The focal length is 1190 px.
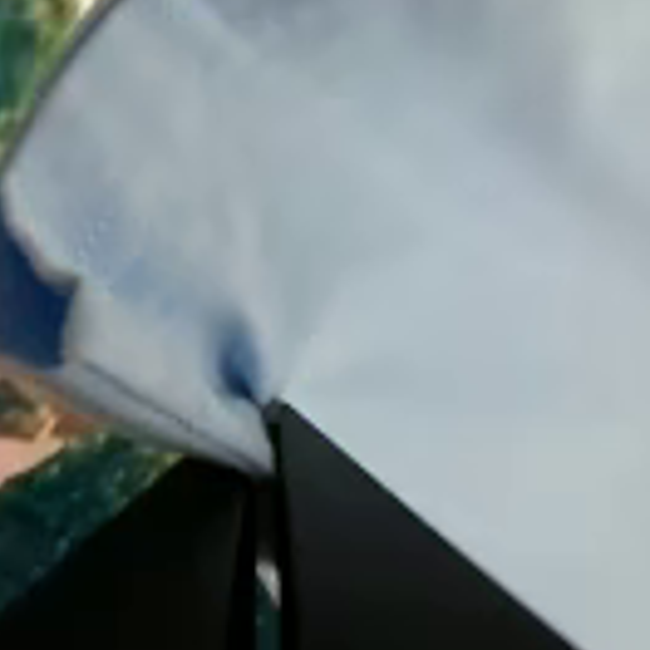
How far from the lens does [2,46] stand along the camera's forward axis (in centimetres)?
15.7

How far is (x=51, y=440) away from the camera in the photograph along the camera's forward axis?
193 mm

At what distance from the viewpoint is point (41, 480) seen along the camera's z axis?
7.68 inches

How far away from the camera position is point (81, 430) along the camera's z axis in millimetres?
195

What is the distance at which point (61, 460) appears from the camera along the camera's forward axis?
0.195 m
